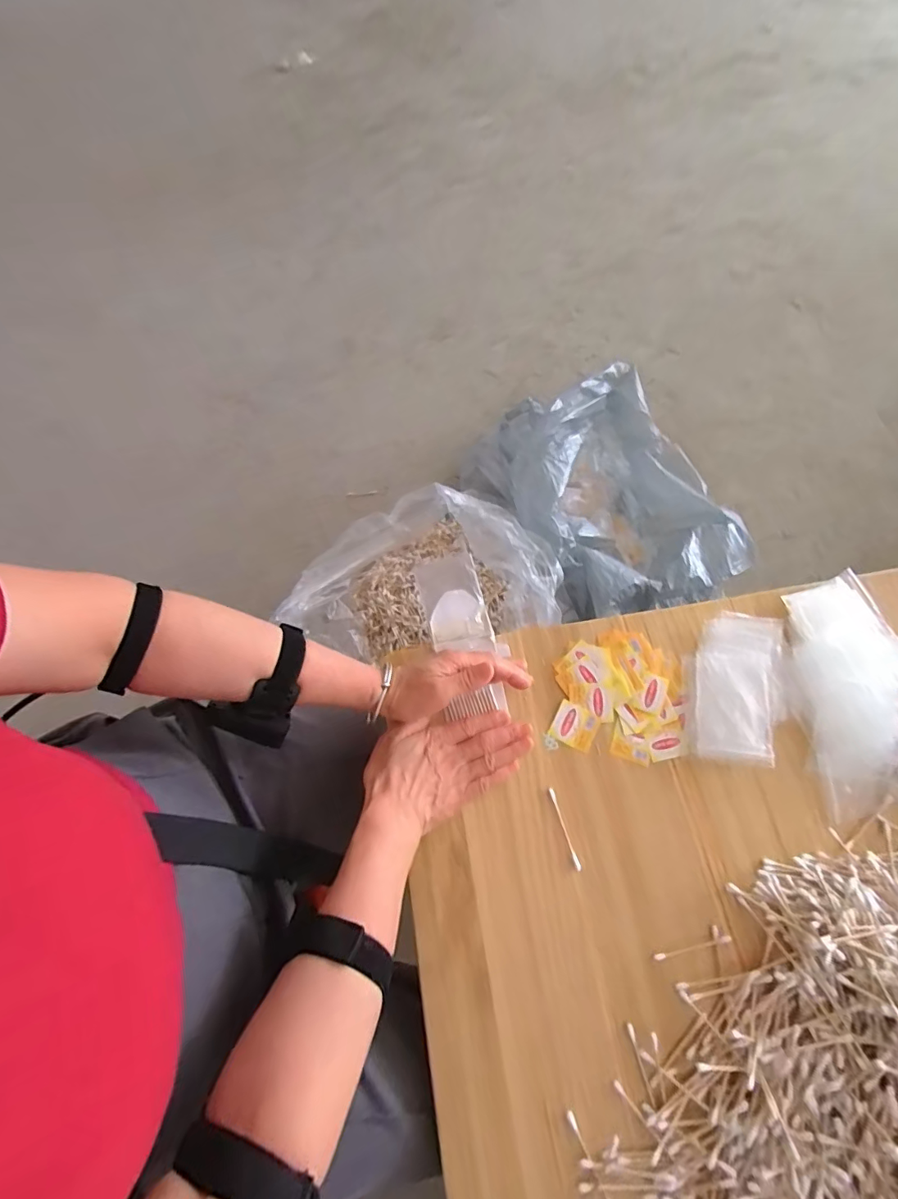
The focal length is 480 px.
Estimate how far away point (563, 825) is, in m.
0.435
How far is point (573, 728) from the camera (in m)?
0.466
